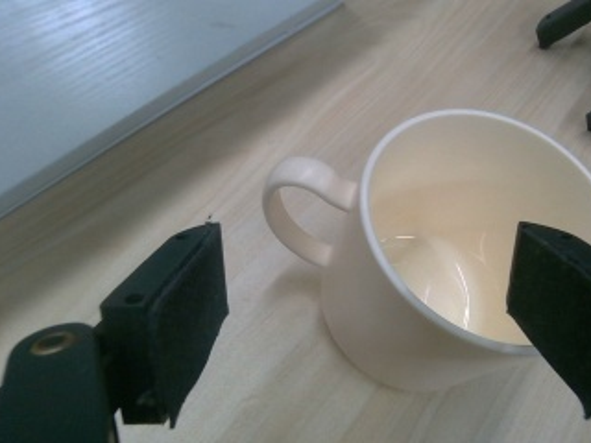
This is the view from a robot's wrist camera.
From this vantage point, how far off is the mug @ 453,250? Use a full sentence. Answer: The distance from the camera to the mug @ 453,250 is 19.1 centimeters.
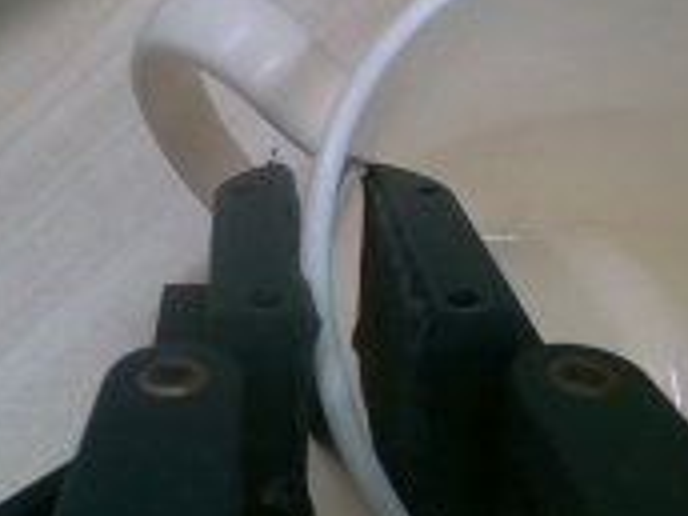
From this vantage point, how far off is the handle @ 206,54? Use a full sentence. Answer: The distance from the camera to the handle @ 206,54 is 11.3 centimeters.
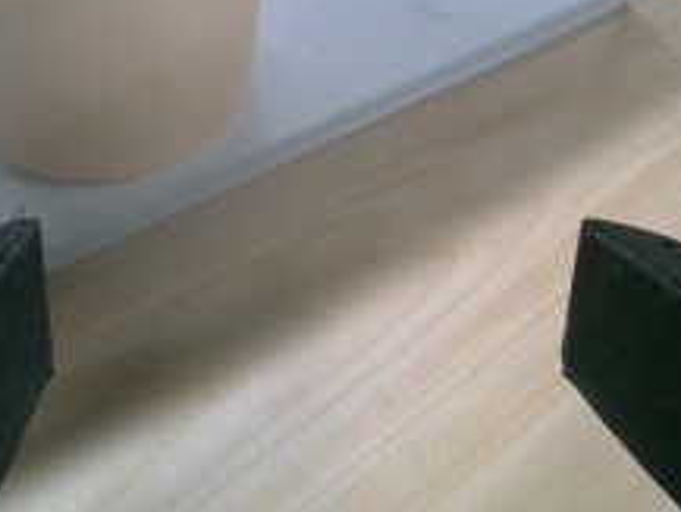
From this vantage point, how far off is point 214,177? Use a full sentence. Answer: The distance from the camera to point 214,177 is 18.5 centimeters.
